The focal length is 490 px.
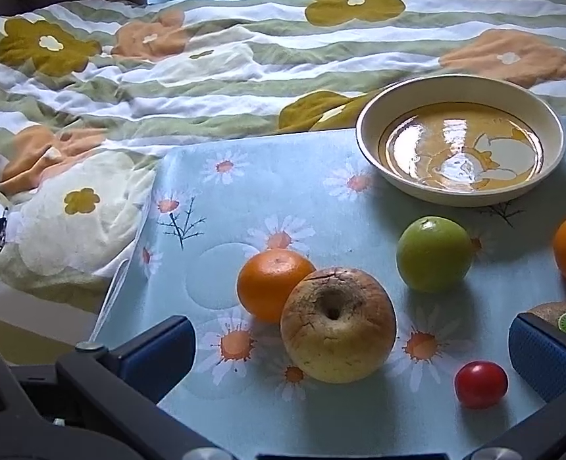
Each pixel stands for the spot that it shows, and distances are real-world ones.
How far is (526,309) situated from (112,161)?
30.90 inches

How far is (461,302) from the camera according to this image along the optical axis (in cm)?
33.6

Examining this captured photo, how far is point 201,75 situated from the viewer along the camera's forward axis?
107.8 centimetres

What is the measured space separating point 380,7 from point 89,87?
75.4 cm

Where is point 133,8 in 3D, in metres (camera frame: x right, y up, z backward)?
(-0.520, 0.722, -1.469)

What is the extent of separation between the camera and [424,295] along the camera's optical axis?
34.8 centimetres

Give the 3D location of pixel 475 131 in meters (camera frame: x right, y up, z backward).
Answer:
(0.191, 0.099, -0.458)

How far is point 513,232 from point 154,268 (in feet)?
1.006

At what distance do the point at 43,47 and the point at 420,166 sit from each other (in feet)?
3.818

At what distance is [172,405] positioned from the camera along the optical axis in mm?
325

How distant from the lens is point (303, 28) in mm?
1142

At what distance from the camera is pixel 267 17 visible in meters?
1.197

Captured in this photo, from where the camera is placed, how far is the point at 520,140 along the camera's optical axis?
17.18 inches

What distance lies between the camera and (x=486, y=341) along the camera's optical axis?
30.9 centimetres

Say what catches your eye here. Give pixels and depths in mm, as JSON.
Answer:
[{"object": "big blemished yellow apple", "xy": [338, 323], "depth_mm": 280}]

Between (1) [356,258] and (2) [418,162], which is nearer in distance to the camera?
(1) [356,258]

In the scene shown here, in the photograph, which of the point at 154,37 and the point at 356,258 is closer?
the point at 356,258

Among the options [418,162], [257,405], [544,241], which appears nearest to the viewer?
[257,405]
